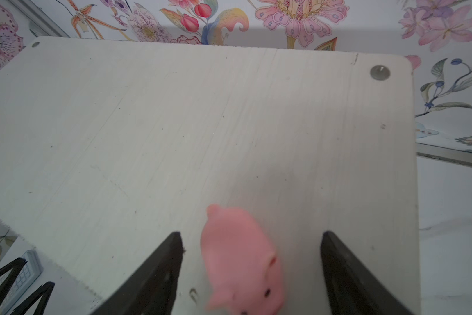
* **nearer jaws the top board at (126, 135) vs the small pink pig:** the small pink pig
